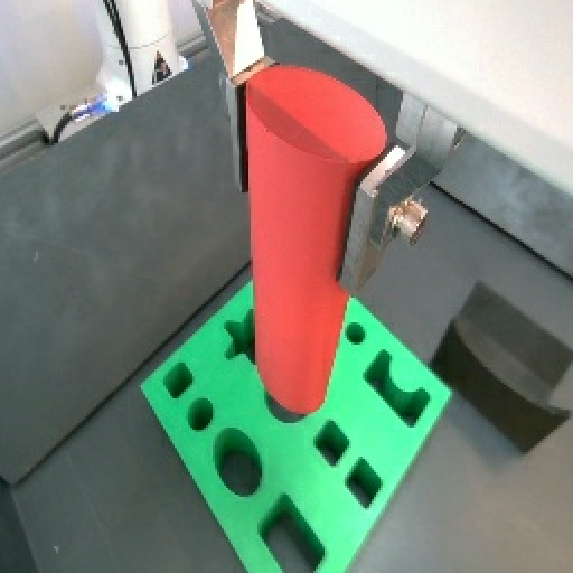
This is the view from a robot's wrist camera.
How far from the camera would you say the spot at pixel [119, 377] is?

407 mm

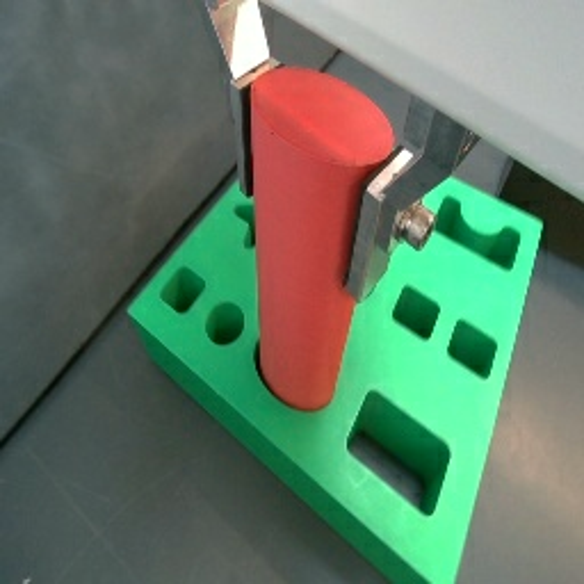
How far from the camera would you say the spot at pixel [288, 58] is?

454 mm

